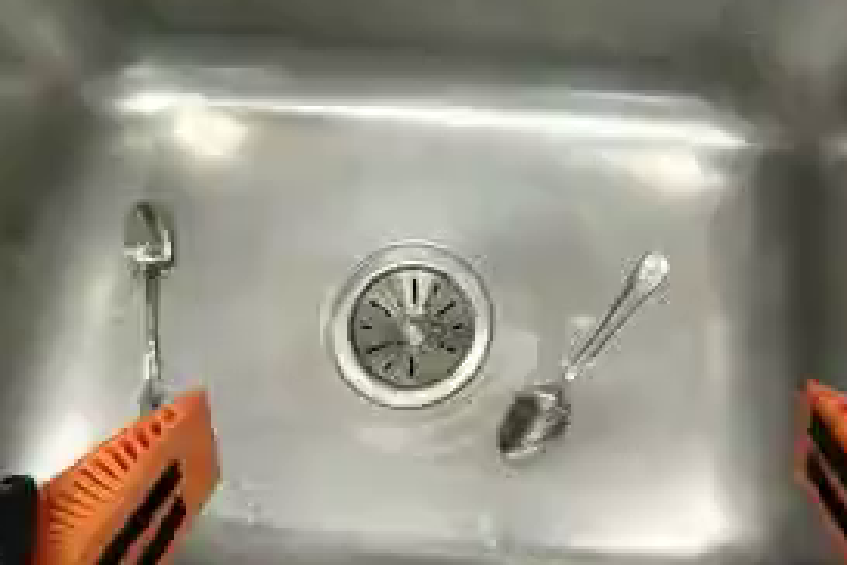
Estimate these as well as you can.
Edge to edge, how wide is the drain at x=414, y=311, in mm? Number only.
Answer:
111
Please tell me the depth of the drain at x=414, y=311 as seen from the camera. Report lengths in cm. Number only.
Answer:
51.5
